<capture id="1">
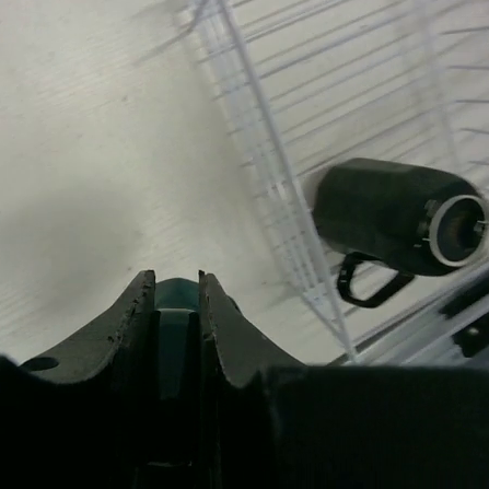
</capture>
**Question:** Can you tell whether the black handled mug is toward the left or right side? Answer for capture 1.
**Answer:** Right.

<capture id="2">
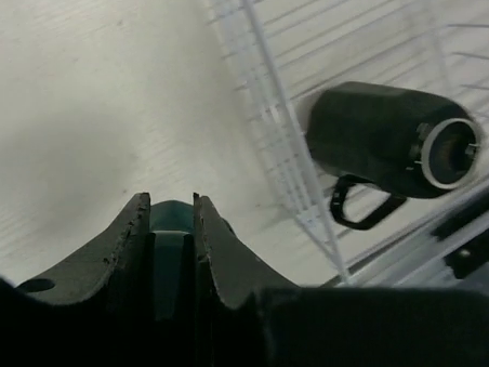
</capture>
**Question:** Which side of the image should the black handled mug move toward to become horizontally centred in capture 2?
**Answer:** Left.

